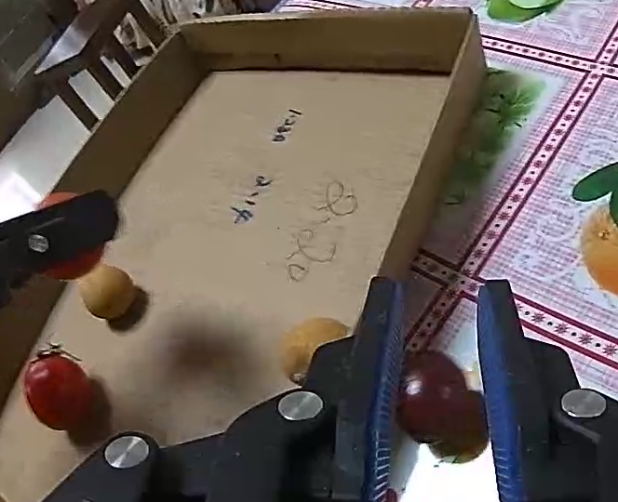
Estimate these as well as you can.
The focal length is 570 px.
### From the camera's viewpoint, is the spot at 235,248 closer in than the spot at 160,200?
yes

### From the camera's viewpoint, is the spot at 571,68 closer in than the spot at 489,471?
no

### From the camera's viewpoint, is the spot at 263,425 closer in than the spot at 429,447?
yes

